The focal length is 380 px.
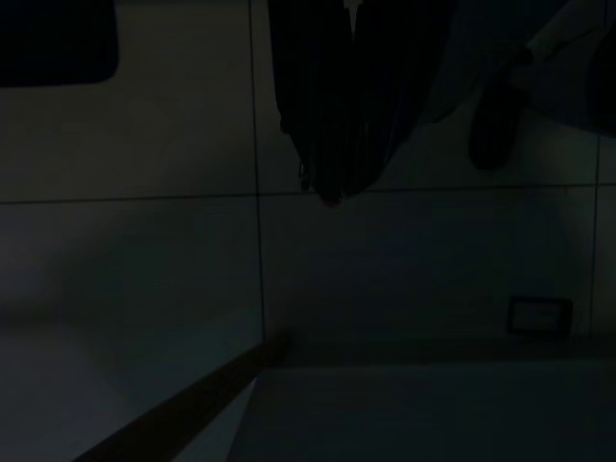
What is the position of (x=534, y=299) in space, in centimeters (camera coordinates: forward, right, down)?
(67.6, 40.8, 11.0)

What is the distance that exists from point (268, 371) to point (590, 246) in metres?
0.59

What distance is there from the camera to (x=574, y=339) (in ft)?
2.19

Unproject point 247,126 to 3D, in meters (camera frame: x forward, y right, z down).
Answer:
(0.658, -0.100, -0.192)

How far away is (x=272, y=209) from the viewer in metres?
0.68

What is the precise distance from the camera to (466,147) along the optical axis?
2.135 feet

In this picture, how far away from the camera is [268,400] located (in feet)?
1.70

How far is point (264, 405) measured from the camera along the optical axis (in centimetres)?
50.7

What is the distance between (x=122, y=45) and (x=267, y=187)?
34.4 cm

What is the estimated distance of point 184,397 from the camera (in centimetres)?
38.8

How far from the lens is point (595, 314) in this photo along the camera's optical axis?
0.68 meters

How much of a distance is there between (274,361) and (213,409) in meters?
0.21

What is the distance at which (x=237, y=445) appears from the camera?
434mm

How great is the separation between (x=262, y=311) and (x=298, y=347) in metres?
0.09

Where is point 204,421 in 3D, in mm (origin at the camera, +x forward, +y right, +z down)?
(377, -100, 181)

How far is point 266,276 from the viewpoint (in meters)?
0.69

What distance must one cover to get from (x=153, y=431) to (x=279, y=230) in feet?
1.34
